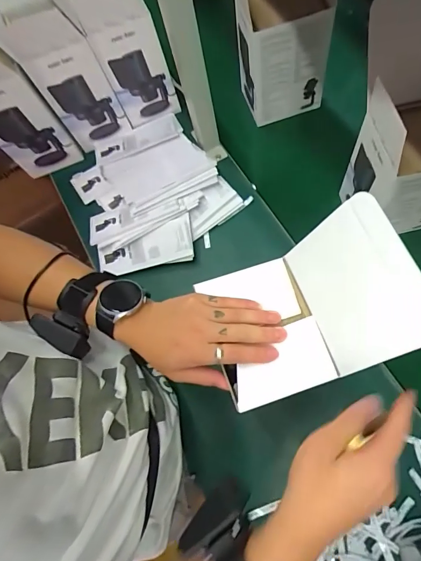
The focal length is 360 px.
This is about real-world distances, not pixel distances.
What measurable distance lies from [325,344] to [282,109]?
56.1cm

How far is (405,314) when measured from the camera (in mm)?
309

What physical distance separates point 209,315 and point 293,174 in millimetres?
627

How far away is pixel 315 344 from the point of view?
0.392 m

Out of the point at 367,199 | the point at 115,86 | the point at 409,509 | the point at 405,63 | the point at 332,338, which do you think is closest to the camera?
the point at 367,199

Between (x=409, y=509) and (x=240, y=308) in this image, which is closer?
(x=240, y=308)

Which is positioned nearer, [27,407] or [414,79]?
[27,407]

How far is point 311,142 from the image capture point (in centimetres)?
81.8

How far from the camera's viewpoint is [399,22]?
0.408 m

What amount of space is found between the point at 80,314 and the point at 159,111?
21.48 inches

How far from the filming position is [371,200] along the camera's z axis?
0.315m

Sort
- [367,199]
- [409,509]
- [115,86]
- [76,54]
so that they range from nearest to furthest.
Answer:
[367,199], [409,509], [76,54], [115,86]

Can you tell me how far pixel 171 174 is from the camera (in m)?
0.727

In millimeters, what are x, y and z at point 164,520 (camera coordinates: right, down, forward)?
(-53, 293, 482)

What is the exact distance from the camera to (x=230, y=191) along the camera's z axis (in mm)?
705

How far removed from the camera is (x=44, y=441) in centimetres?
32.6

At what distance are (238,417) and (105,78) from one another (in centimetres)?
64.0

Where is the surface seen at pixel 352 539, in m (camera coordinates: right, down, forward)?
(0.203, 0.362, 0.527)

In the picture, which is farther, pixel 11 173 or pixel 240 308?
pixel 11 173

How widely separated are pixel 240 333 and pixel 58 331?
0.642 feet

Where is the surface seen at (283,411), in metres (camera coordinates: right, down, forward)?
(0.119, 0.205, 0.587)

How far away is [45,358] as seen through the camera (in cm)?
36.5

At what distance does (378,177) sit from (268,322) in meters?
0.274
